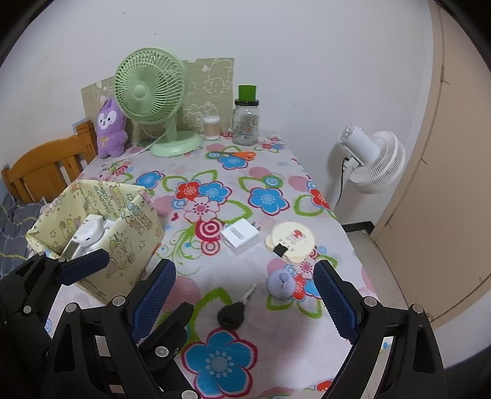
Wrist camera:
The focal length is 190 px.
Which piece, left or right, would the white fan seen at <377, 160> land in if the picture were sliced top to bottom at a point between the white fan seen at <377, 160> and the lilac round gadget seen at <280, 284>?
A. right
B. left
A
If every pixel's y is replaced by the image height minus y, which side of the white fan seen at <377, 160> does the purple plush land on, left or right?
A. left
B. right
A
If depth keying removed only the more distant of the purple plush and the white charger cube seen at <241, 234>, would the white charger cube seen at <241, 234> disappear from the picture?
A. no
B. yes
A
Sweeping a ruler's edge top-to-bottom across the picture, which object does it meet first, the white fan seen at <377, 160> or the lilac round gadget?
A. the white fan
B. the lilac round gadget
A
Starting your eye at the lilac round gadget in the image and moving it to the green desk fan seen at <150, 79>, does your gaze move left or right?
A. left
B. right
A
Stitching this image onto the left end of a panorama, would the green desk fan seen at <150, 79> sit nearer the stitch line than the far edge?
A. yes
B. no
B
